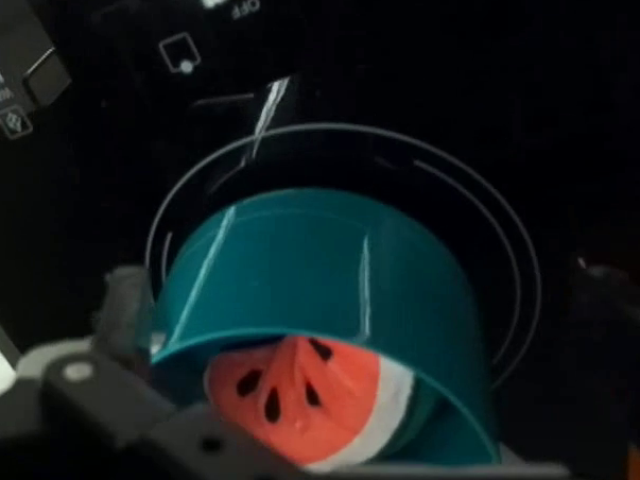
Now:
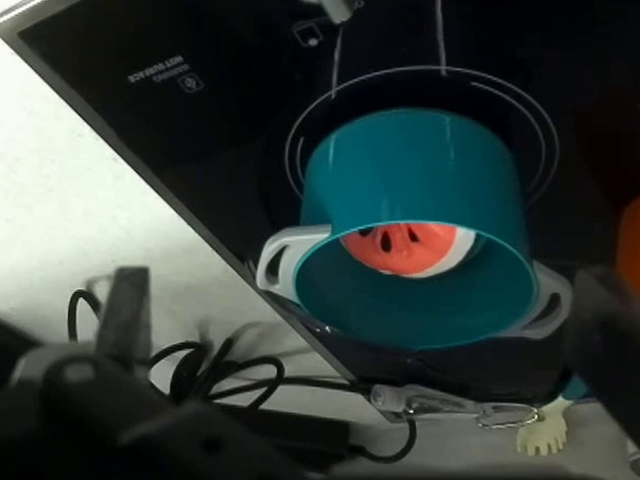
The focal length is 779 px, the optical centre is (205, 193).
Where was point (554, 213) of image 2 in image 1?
[536, 409]
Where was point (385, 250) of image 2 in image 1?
[271, 418]
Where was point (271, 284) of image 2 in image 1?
hidden
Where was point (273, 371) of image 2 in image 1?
out of view
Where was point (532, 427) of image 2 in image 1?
out of view
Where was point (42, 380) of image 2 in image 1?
on the gripper
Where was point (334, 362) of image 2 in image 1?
out of view
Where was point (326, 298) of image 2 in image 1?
out of view
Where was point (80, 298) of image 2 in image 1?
out of view
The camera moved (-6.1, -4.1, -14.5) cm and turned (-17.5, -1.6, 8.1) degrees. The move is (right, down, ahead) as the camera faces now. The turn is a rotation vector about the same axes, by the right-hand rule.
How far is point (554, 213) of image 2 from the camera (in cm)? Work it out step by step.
In image 1: (536, 409)
Lens distortion: small
Corrected for the turn = (536, 409) rotated by (17.5, 1.6, -8.1) degrees = (563, 119)
Shift in y = 119 − 213 = -94 px
Pixels from centre = 119 − 193 = -74 px
Depth = (focal length × move down − pixels from centre × move ahead) / shift = (779 × (-4.1) − (-74) × (-14.5)) / (-94) = (-3193.9 − 1073) / (-94) = -4266.9 / (-94) = 45.4 cm
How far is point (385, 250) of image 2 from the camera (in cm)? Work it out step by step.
In image 1: (271, 418)
Lens distortion: small
Corrected for the turn = (271, 418) rotated by (17.5, 1.6, -8.1) degrees = (304, 163)
Shift in y = 163 − 250 = -87 px
Pixels from centre = 163 − 193 = -30 px
Depth = (focal length × move down − pixels from centre × move ahead) / shift = (779 × (-4.1) − (-30) × (-14.5)) / (-87) = (-3193.9 − 435) / (-87) = -3628.9 / (-87) = 41.7 cm
